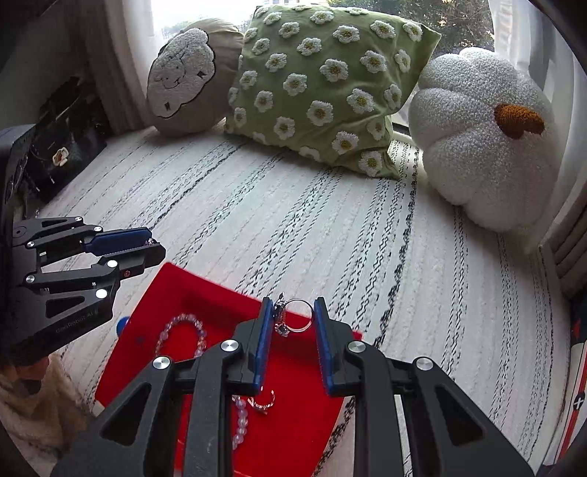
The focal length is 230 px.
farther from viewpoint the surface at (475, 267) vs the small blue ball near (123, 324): the surface at (475, 267)
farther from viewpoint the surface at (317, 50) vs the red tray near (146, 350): the surface at (317, 50)
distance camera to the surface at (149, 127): 63.0 centimetres
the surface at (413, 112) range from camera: 32.2 centimetres
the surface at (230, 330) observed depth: 21.9 centimetres
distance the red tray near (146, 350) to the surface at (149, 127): 77.9 centimetres
